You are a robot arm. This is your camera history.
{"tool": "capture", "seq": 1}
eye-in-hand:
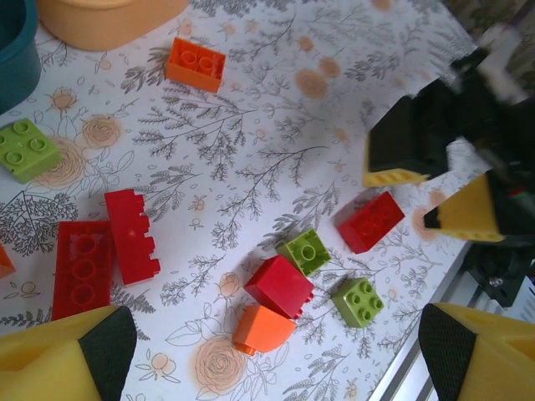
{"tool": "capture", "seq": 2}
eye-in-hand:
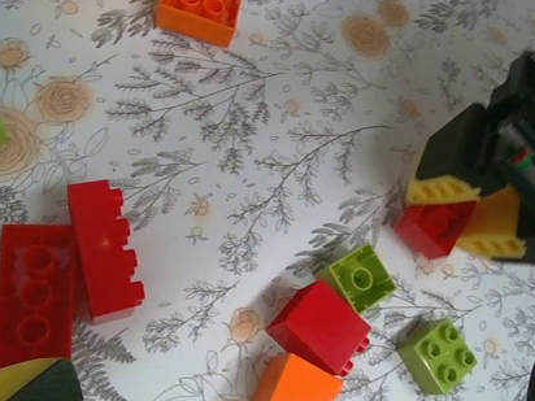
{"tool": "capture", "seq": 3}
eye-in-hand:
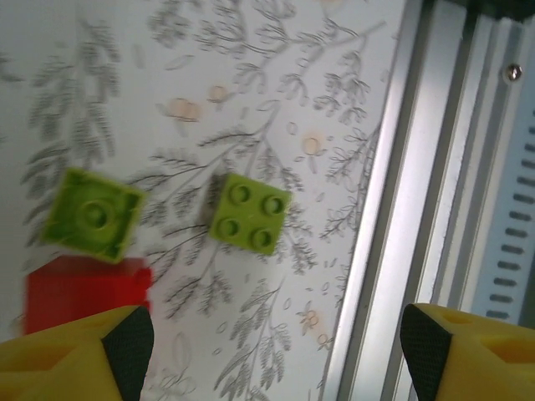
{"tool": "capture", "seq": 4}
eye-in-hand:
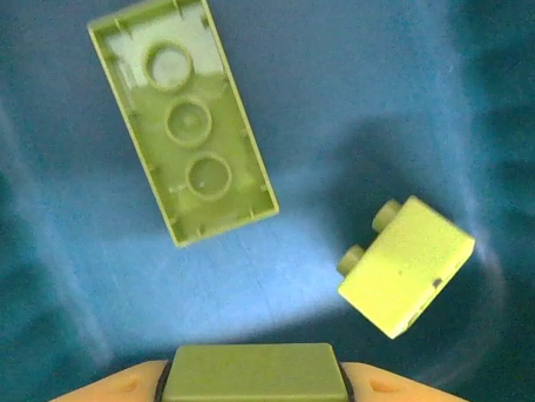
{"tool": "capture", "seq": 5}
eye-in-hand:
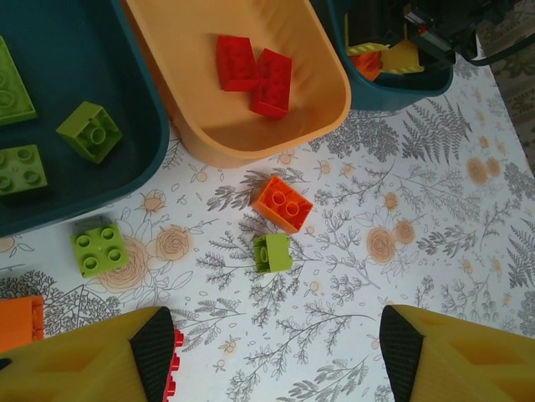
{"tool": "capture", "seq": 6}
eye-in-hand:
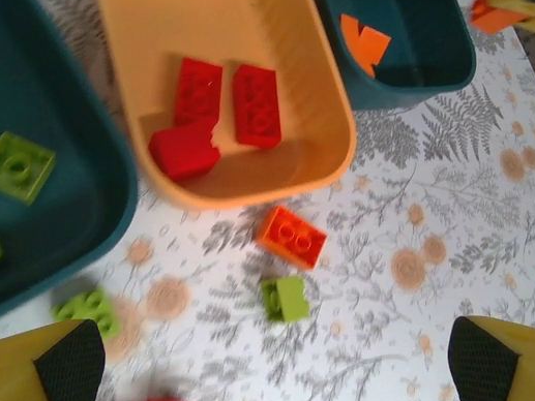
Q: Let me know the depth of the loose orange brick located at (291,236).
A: Approximately 12.3 in
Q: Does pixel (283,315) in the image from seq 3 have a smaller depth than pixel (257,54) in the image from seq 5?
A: Yes
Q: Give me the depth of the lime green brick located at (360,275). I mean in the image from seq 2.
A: Approximately 11.4 in
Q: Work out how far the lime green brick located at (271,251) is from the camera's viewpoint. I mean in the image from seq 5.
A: Approximately 10.6 in
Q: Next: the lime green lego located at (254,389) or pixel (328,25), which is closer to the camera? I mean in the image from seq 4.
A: The lime green lego located at (254,389)
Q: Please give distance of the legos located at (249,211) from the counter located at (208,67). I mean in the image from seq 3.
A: Approximately 2.9 in
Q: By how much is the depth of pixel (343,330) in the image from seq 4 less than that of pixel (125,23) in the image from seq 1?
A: 4.3 in
